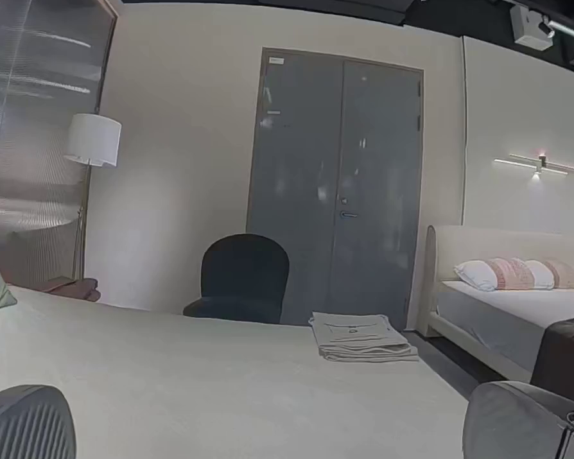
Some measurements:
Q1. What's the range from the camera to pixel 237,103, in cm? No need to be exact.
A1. I'd say 281 cm.

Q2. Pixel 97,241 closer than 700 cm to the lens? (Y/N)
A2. Y

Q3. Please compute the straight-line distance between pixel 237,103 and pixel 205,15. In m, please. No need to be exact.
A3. It comes to 0.88 m.

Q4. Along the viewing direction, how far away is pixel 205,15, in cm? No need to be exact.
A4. Its depth is about 275 cm.

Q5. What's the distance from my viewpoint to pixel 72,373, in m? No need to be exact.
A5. 0.71 m or so.

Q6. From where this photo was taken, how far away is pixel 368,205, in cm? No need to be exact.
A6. That's 295 cm.

